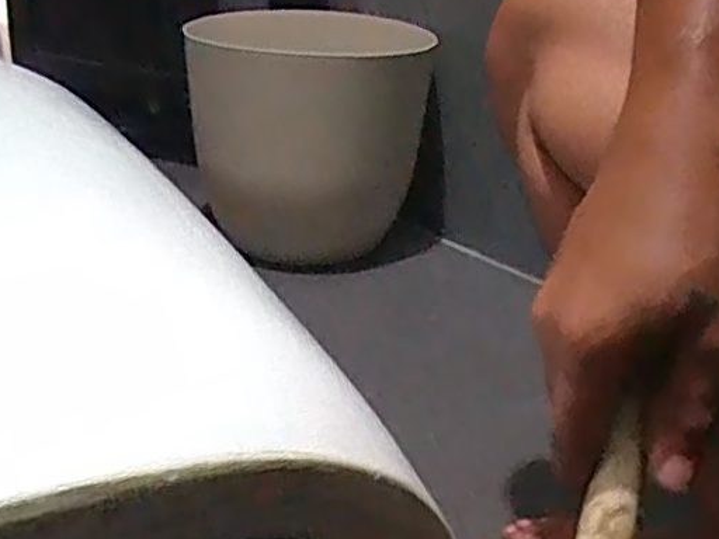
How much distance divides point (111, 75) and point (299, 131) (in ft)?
1.254

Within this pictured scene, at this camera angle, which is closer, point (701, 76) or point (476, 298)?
point (701, 76)

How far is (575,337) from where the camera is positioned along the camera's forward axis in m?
0.331

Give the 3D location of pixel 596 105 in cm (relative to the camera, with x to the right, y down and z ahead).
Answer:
(13.0, -9.0, 48.5)

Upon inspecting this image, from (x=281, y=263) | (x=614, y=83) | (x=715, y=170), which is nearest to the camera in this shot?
(x=715, y=170)

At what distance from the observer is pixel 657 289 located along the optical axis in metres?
0.322

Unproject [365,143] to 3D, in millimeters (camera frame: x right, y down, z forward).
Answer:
(7, -141, 981)

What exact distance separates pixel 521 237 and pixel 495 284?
0.062 meters

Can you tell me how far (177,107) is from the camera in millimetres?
1319

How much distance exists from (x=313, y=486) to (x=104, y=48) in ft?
3.120

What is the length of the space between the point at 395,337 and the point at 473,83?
303 mm

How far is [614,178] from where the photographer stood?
36.2 cm

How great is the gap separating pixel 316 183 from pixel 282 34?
0.264m

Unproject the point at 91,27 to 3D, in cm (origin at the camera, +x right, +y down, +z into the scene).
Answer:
(-32.4, -29.4, 105.0)

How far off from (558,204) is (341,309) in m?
0.552

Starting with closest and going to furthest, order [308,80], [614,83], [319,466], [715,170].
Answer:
[319,466], [715,170], [614,83], [308,80]

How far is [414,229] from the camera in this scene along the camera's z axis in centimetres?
107.8

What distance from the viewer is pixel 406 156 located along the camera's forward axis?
1.019 meters

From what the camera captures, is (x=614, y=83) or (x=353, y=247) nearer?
(x=614, y=83)

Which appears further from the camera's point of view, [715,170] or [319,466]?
[715,170]

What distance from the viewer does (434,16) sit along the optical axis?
105.8cm

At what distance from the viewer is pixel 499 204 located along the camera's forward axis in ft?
3.397

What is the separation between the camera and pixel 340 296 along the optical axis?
1035 mm
